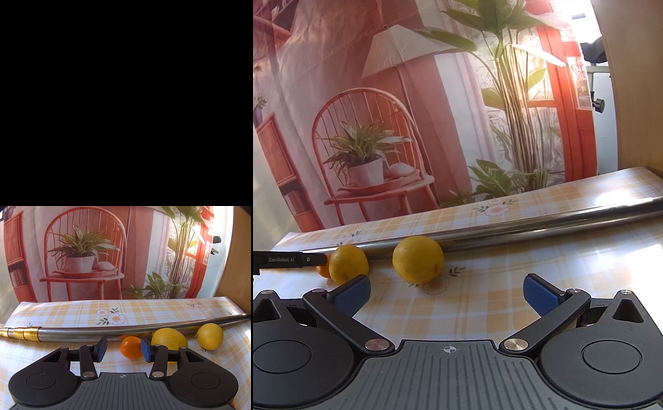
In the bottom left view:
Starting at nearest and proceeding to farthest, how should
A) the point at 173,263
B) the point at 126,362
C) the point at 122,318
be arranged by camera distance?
the point at 126,362 < the point at 122,318 < the point at 173,263

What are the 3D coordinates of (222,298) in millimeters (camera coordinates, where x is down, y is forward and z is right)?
(-62, 398, 462)

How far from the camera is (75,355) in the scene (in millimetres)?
89

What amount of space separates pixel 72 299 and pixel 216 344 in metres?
0.665

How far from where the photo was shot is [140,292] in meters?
0.641

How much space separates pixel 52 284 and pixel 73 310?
0.408m

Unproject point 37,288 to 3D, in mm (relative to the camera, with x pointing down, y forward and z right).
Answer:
(-136, 535, -495)

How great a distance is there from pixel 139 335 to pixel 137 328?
0.012 metres

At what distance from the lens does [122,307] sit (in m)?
0.295

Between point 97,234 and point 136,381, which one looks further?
point 97,234

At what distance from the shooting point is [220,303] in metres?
0.358

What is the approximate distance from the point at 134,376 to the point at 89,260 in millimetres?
549

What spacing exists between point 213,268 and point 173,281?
0.561 m

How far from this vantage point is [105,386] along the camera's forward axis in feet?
0.166

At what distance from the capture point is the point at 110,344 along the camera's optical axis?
7.86 inches

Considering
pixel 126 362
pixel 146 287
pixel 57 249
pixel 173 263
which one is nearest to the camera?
pixel 126 362

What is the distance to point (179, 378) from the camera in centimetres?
5.3

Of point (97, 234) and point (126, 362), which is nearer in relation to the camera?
point (126, 362)

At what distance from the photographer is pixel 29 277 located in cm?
48.5

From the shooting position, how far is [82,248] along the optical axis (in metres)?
0.458

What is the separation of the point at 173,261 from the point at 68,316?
1.799ft

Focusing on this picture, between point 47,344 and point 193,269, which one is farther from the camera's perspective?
point 193,269

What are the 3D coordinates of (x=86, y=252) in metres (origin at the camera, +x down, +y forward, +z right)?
(-0.273, 0.475, -0.168)
